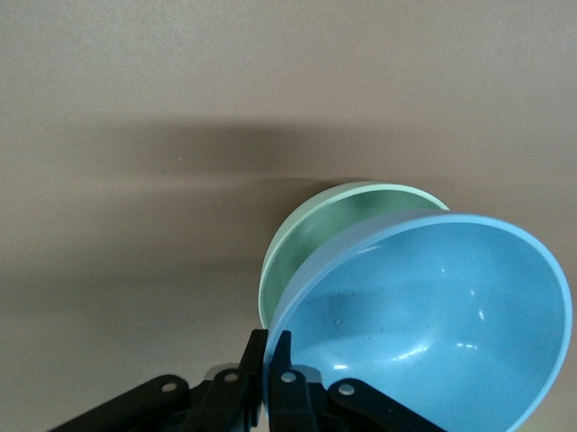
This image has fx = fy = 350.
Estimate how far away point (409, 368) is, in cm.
17.7
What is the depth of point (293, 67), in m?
0.21
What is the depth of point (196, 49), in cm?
19.1
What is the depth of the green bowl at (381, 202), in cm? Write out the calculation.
Real size ≈ 10.5 cm
Edge pixels: (260, 281), (406, 185)
Size in the image = √((406 - 260)² + (281 - 185)²) = 175 px
Distance from the camera = focal length · real size / size in the image = 350 · 10.5 / 175 = 21.0 cm
